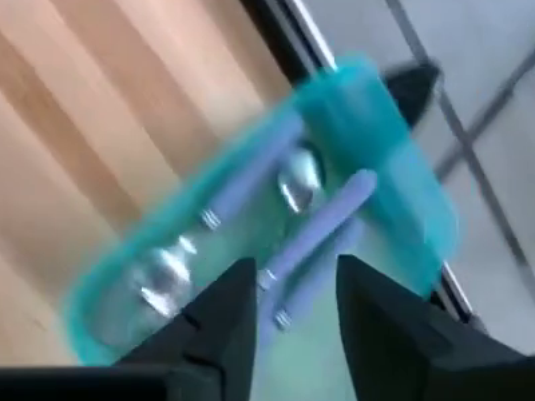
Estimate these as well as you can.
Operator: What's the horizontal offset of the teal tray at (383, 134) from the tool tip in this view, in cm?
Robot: 5.7 cm to the right
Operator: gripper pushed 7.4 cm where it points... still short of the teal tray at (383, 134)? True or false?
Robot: True
